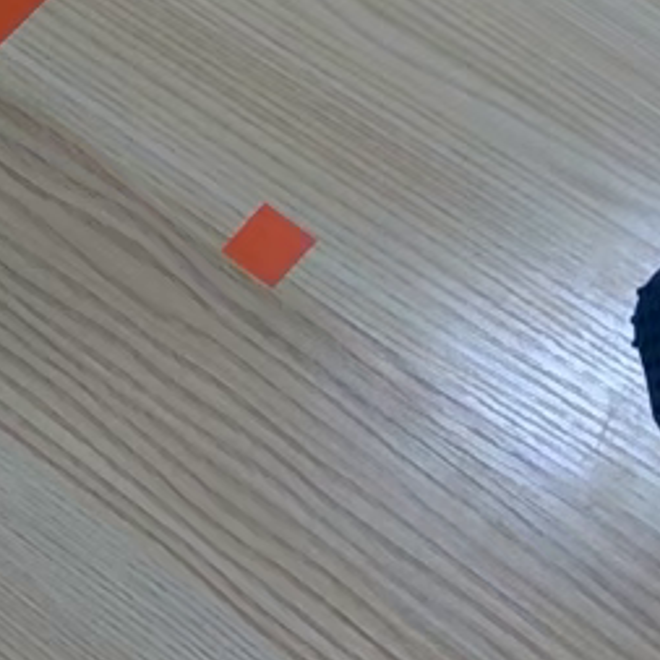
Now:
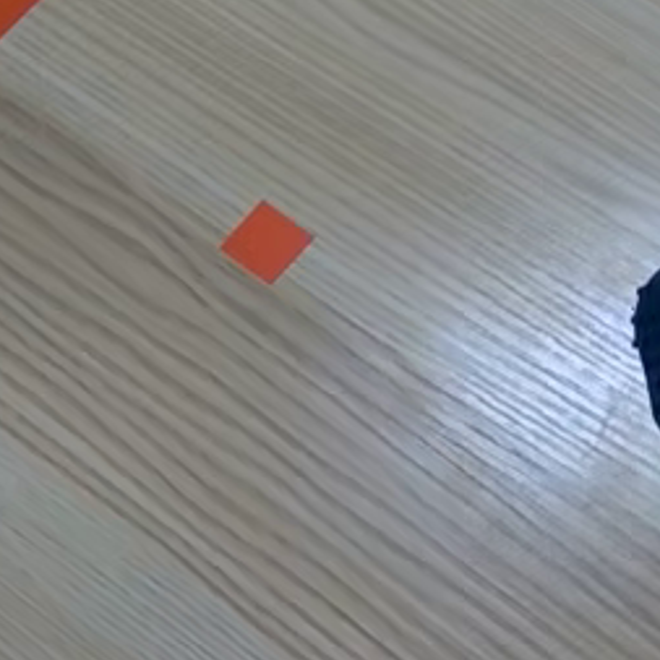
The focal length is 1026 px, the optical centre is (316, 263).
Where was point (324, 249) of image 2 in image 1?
[326, 252]
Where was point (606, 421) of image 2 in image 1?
[606, 423]
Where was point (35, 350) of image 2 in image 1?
[37, 353]
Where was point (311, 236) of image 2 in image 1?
[313, 239]
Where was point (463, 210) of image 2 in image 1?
[464, 213]
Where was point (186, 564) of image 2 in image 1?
[188, 567]
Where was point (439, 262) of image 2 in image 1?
[440, 265]
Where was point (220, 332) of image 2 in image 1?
[222, 335]
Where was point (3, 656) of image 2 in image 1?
[6, 658]
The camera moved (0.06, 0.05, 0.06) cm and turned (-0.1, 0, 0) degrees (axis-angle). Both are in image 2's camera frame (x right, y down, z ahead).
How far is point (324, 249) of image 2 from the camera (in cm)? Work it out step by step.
Match in image 1: (326, 252)
Lens distortion: small
Without the rotation = (326, 252) rotated by (0.1, 0, 0) degrees = (326, 250)
Parallax in x = 326 - 324 = 2 px, too small to triangulate
Depth: about 30.0 cm
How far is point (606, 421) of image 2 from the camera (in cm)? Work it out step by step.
Match in image 1: (606, 423)
Lens distortion: small
Without the rotation = (606, 423) rotated by (0.1, 0, 0) degrees = (606, 421)
Parallax in x = 606 - 606 = 0 px, too small to triangulate
Depth: about 28.8 cm
